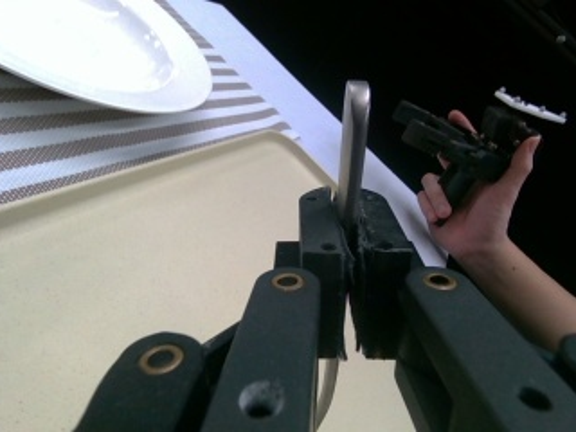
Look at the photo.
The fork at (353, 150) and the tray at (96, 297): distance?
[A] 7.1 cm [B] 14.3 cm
B
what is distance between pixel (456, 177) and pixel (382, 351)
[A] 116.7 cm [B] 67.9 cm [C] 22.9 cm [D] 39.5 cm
D
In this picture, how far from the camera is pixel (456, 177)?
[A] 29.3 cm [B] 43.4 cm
B
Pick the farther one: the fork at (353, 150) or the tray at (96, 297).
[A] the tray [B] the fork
A
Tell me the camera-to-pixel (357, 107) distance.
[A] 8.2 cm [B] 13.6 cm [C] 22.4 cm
A
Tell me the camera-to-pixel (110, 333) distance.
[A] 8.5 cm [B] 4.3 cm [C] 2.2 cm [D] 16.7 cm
D
